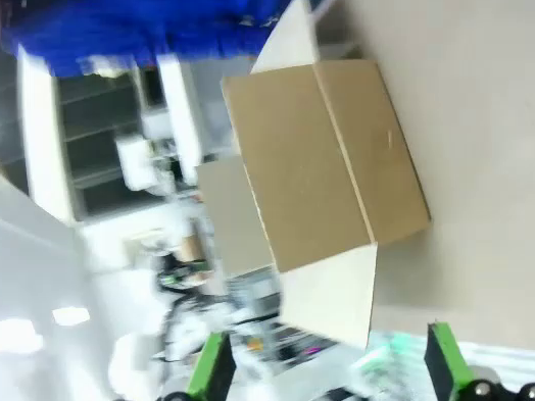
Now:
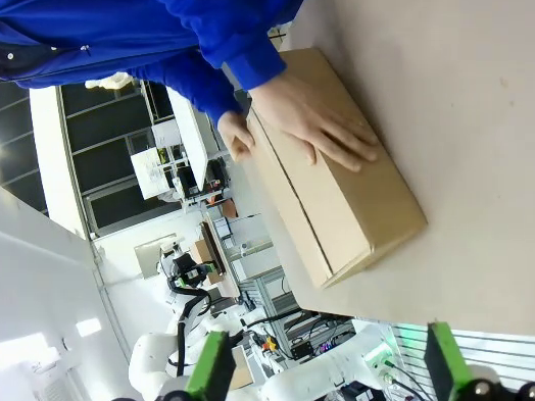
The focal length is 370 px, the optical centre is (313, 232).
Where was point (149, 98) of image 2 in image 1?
[144, 88]
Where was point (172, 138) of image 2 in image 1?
[163, 131]
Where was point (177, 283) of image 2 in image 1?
[167, 280]
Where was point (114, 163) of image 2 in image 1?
[106, 153]
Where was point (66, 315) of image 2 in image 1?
[51, 303]
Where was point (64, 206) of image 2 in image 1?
[52, 193]
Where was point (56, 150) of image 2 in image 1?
[48, 136]
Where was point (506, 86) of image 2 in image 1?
[530, 105]
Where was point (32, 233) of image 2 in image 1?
[19, 218]
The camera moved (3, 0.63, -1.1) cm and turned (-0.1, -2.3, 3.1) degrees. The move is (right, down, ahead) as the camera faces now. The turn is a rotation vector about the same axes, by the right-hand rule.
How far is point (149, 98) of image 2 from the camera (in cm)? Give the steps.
Same point in image 1: (144, 88)
Lens distortion: too large to triangulate
Depth ≈ 546.5 cm
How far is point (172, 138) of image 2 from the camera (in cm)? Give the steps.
Same point in image 1: (163, 131)
Lens distortion: too large to triangulate
Depth ≈ 457.6 cm
